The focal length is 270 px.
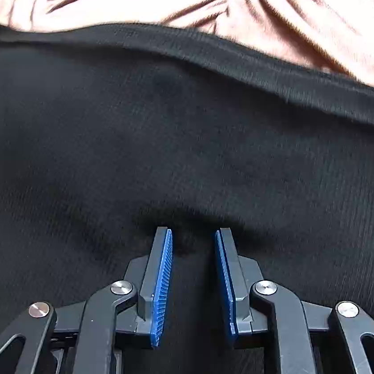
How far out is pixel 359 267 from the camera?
0.099 meters

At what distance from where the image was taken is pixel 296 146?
0.122 m

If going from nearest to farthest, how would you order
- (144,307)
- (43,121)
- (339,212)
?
1. (144,307)
2. (339,212)
3. (43,121)

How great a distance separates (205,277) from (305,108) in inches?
3.58

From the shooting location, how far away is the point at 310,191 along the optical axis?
116mm

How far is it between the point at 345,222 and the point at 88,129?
13.6 centimetres

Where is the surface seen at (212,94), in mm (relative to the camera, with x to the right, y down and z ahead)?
(13, -46, 135)

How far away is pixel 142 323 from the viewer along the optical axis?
0.068 meters

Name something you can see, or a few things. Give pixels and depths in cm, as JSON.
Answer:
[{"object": "black knit garment", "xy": [196, 140], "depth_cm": 13.3}]

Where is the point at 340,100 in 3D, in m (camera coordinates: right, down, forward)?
(0.077, -0.042, 0.120)

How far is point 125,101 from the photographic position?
144mm

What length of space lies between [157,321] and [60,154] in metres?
0.112

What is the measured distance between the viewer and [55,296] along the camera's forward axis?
0.124 meters

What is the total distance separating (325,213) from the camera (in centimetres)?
11.0

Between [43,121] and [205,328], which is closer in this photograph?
[205,328]

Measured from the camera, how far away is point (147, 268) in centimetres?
8.8

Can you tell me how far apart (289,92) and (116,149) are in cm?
9.1

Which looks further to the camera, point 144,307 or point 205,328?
point 205,328
